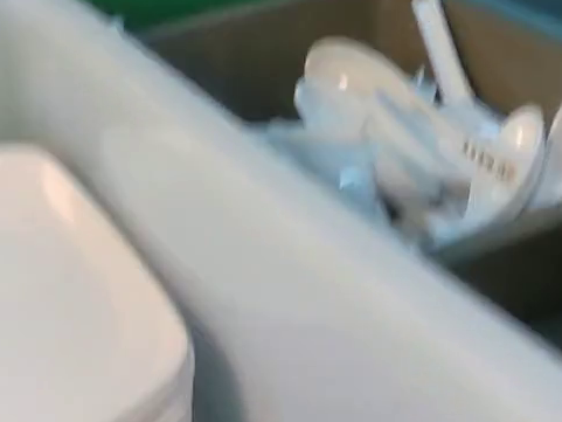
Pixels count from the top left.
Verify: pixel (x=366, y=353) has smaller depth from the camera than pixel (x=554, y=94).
yep
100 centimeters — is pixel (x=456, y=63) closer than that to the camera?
yep
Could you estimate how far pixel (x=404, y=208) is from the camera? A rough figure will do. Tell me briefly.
Close to 54 centimeters.
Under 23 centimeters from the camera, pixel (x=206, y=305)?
nope
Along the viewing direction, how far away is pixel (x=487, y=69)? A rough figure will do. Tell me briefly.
Roughly 64 centimeters.
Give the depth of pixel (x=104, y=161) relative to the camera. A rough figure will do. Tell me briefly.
Around 50 centimeters.
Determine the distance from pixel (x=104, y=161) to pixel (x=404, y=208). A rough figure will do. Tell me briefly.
About 15 centimeters.
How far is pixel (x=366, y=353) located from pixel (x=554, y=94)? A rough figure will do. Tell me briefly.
Straight line: 32 centimeters.
